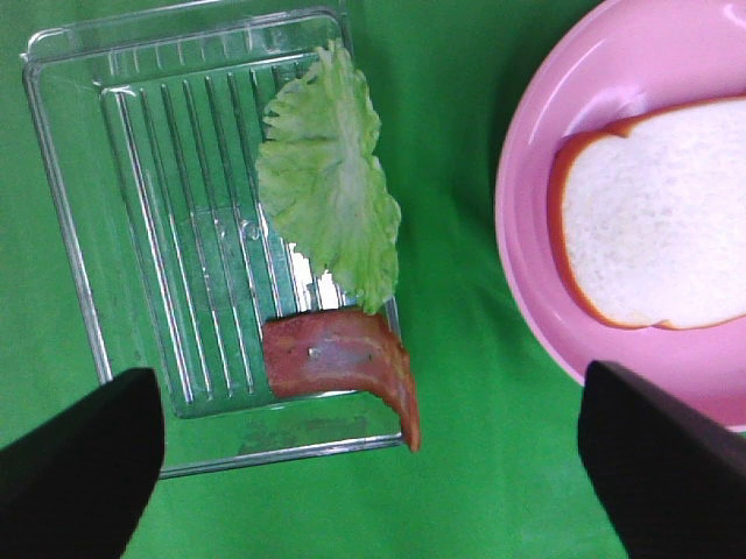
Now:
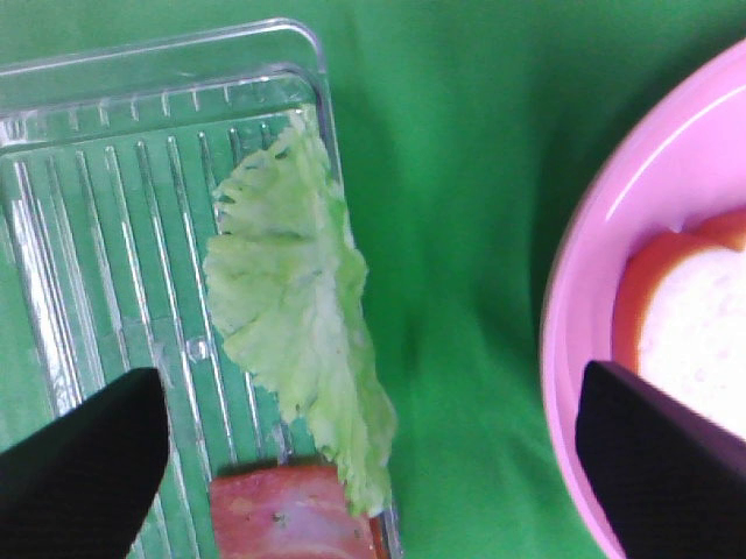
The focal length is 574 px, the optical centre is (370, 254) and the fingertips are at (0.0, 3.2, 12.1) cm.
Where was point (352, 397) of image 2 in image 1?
[367, 245]
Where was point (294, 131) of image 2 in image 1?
[320, 62]
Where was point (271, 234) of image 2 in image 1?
[304, 138]
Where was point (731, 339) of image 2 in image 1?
[623, 199]
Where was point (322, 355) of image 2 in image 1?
[343, 222]
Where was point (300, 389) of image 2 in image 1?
[327, 252]
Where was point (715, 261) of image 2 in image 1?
[610, 145]
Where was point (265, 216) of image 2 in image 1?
[300, 125]
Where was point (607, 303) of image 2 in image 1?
[542, 186]
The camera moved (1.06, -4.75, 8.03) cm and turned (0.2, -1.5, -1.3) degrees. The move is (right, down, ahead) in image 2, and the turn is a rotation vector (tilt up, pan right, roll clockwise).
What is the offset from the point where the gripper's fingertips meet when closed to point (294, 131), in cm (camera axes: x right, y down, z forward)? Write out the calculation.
In image 1: (320, 62)
Lens distortion: small
Without the rotation = (320, 62) rotated by (-0.2, 1.5, 1.3) degrees = (339, 64)
Parallax in y = 64 - 131 = -67 px
Pixels from centre = 64 - 254 = -190 px
Depth = (focal length × move down - pixels from centre × move ahead) / parallax = (574 × (-4.75) - (-190) × 8.03) / (-67) = (-2726.5 - (-1525.7)) / (-67) = -1200.8 / (-67) = 17.9 cm
Right of the camera = (x - centre x) × depth / focal length = (294 - 370) × 17.9 / 574 = -2.4 cm
Down from the camera = (y - centre y) × depth / focal length = (131 - 254) × 17.9 / 574 = -3.8 cm
Offset = (right, down, depth) - fingertips = (-2.4, -3.8, 17.9) - (0.0, 3.2, 12.1) = (-2.4, -7.0, 5.8) cm
Would the fingertips close on that exact spot? no
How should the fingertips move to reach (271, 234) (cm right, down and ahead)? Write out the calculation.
In image 1: (304, 138)
Lens distortion: small
Without the rotation = (304, 138) rotated by (-0.2, 1.5, 1.3) degrees = (322, 139)
Parallax in y = 139 - 234 = -95 px
Pixels from centre = 139 - 254 = -115 px
Depth = (focal length × move down - pixels from centre × move ahead) / parallax = (574 × (-4.75) - (-115) × 8.03) / (-95) = (-2726.5 - (-923.45)) / (-95) = -1803.05 / (-95) = 19.0 cm
Right of the camera = (x - centre x) × depth / focal length = (271 - 370) × 19.0 / 574 = -3.3 cm
Down from the camera = (y - centre y) × depth / focal length = (234 - 254) × 19.0 / 574 = -0.7 cm
Offset = (right, down, depth) - fingertips = (-3.3, -0.7, 19.0) - (0.0, 3.2, 12.1) = (-3.3, -3.9, 6.9) cm
Would the fingertips close on that exact spot? no
